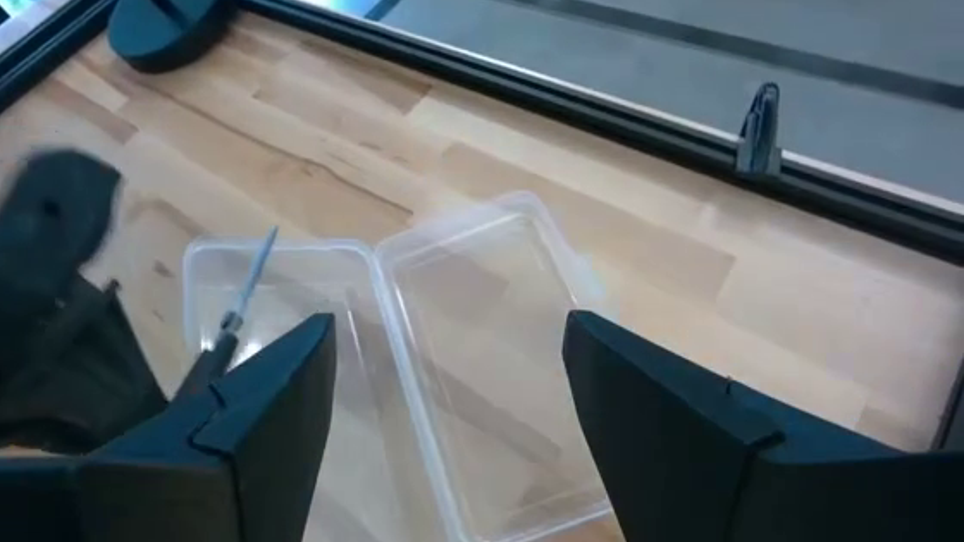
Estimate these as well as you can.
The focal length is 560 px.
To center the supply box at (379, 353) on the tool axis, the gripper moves 3 cm left and 14 cm down.
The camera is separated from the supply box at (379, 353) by 38 cm.
